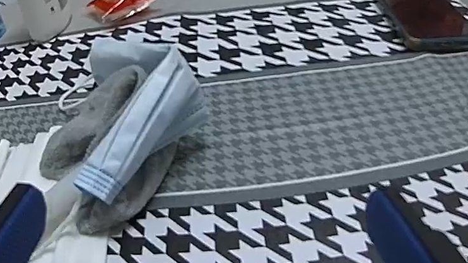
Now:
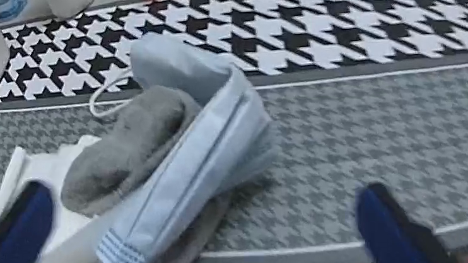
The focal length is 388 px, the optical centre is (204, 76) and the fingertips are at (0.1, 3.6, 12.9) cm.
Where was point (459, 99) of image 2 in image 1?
[361, 88]
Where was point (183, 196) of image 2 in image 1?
[141, 131]
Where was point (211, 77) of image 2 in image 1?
[155, 55]
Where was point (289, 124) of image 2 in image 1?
[220, 108]
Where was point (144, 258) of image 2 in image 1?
[114, 181]
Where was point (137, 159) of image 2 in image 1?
[101, 123]
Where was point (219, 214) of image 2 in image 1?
[165, 167]
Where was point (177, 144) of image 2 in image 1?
[133, 99]
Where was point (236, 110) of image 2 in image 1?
[174, 73]
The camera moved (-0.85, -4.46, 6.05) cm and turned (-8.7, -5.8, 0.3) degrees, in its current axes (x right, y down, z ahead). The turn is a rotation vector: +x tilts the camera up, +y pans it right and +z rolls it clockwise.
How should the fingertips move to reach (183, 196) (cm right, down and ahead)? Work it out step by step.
In image 1: (141, 131)
Lens distortion: small
With the camera's turn undone = (141, 131) rotated by (8.7, 5.8, -0.3) degrees = (181, 72)
Parallax in y = 72 - 196 = -124 px
Pixels from centre = 72 - 76 = -4 px
Depth = (focal length * move down - pixels from centre * move ahead) / parallax = (388 * (-4.46) - (-4) * 6.05) / (-124) = (-1730.48 - (-24.2)) / (-124) = -1706.28 / (-124) = 13.8 cm
Right of the camera = (x - centre x) * depth / focal length = (183 - 204) * 13.8 / 388 = -0.7 cm
Down from the camera = (y - centre y) * depth / focal length = (196 - 76) * 13.8 / 388 = 4.3 cm
Offset = (right, down, depth) - fingertips = (-0.7, 4.3, 13.8) - (0.1, 3.6, 12.9) = (-0.8, 0.7, 0.9) cm
Is that point where the fingertips would close? maybe
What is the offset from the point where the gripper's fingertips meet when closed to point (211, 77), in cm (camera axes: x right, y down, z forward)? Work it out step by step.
In image 1: (155, 55)
Lens distortion: small
With the camera's turn undone = (155, 55) rotated by (8.7, 5.8, -0.3) degrees = (194, -5)
Parallax in y = -5 - 77 = -82 px
Pixels from centre = -5 - 76 = -81 px
Depth = (focal length * move down - pixels from centre * move ahead) / parallax = (388 * (-4.46) - (-81) * 6.05) / (-82) = (-1730.48 - (-490.05)) / (-82) = -1240.43 / (-82) = 15.1 cm
Right of the camera = (x - centre x) * depth / focal length = (211 - 204) * 15.1 / 388 = 0.3 cm
Down from the camera = (y - centre y) * depth / focal length = (77 - 76) * 15.1 / 388 = 0.0 cm
Offset = (right, down, depth) - fingertips = (0.3, 0.0, 15.1) - (0.1, 3.6, 12.9) = (0.2, -3.6, 2.2) cm
Is that point where the fingertips would close? no
